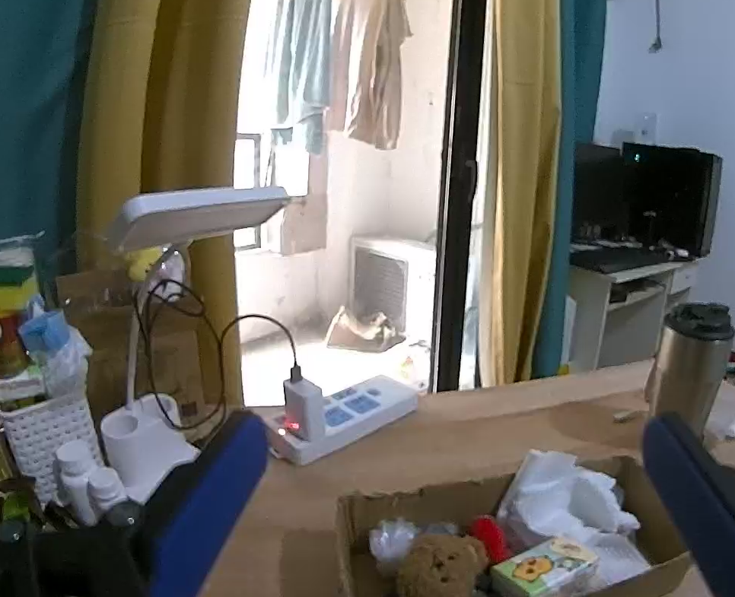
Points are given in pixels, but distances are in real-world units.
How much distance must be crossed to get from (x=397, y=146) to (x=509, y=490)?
1612 millimetres

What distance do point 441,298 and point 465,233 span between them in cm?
21.4

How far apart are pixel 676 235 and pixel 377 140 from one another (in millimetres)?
1287

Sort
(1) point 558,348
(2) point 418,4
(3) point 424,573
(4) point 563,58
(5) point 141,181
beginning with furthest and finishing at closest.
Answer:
(2) point 418,4
(1) point 558,348
(4) point 563,58
(5) point 141,181
(3) point 424,573

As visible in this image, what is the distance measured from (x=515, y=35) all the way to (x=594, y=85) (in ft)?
2.558

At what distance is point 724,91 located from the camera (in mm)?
1501

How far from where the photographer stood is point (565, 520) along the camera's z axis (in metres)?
0.306

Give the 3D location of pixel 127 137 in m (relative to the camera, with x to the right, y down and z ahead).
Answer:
(-0.306, -0.193, 0.501)

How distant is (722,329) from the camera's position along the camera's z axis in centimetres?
38.5

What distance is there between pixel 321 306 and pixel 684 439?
106.94 inches

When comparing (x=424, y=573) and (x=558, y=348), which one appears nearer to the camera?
(x=424, y=573)

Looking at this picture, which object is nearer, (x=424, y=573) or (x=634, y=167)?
(x=424, y=573)

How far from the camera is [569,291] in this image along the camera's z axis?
1345 millimetres

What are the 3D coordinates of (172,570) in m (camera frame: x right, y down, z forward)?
(-0.040, 0.052, 0.074)

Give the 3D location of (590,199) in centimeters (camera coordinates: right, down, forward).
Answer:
(85.2, -38.5, 162.4)

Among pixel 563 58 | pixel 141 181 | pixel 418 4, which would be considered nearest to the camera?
pixel 141 181

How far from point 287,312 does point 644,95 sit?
2.226 metres

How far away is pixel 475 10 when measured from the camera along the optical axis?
1127mm

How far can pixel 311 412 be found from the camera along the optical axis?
46.5cm

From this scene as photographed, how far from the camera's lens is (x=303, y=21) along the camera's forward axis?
1.482 meters

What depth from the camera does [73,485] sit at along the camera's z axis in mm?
331

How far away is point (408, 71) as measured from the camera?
5.449 feet
